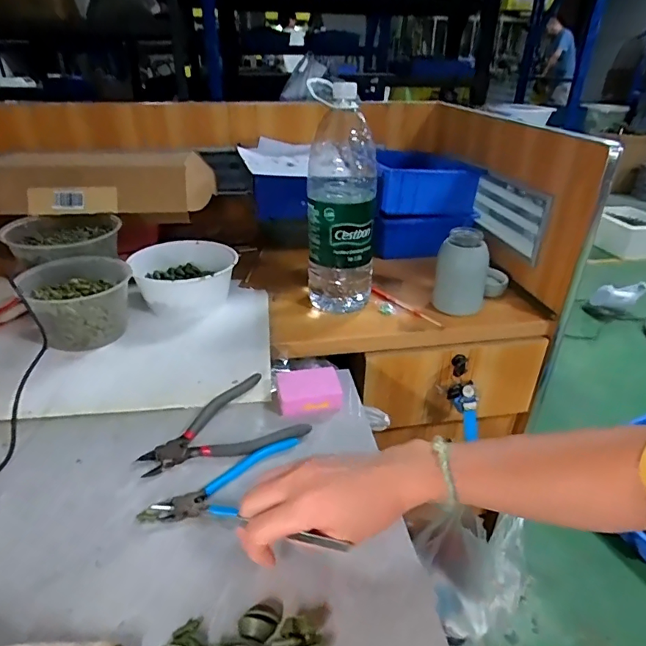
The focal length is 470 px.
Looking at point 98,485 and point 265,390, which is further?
point 265,390

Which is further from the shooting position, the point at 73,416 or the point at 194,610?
the point at 73,416

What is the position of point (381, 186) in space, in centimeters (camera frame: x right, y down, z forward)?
(11.1, -25.9, 88.4)

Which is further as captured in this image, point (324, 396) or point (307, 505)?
point (324, 396)

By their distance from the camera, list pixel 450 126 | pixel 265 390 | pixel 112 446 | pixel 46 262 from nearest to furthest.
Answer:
pixel 112 446 < pixel 265 390 < pixel 46 262 < pixel 450 126

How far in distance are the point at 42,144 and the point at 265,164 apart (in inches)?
19.65

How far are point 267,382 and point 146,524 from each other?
222mm

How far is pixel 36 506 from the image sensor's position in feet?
1.421

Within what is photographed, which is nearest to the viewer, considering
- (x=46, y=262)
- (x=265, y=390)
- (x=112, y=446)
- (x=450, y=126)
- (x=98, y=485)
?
(x=98, y=485)

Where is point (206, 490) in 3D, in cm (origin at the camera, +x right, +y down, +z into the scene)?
(-11.1, 16.0, 44.5)

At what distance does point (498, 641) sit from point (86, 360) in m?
1.023

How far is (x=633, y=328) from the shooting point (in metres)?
2.164

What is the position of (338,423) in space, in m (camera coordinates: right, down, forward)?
(0.017, 0.114, 0.528)

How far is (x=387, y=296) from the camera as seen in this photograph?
796mm

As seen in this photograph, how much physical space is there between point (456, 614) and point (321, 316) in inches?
23.98

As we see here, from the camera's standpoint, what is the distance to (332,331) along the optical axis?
27.79 inches

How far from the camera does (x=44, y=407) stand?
0.551 meters

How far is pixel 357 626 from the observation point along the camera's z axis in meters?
0.348

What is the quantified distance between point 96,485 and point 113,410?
110 mm

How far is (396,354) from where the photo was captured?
2.303ft

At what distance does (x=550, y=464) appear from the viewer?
1.214ft

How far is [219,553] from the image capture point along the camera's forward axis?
1.287ft

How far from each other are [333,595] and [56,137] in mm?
1093
